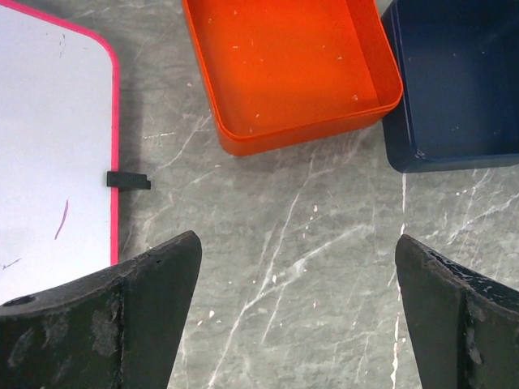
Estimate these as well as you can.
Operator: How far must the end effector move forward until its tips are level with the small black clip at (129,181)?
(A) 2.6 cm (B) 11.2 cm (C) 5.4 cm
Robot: B
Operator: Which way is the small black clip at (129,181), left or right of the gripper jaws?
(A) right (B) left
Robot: B
